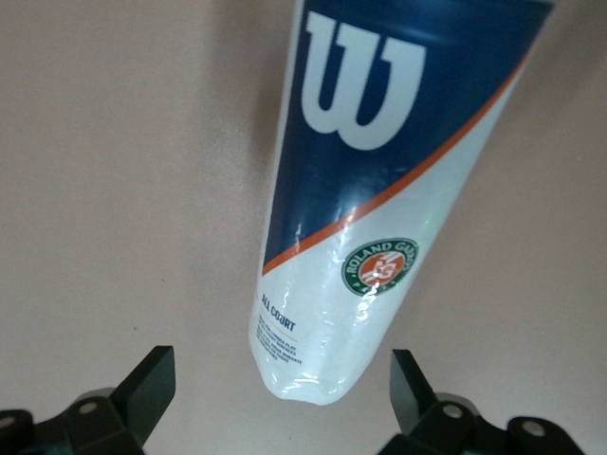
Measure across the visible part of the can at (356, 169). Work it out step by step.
Actual size ≈ 6.6 cm
Edges: (278, 130), (446, 214)
Size in the image = √((446 - 278)² + (214 - 130)²) = 188 px
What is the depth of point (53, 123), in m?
0.190
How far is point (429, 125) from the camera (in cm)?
10.1
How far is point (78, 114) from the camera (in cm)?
18.6
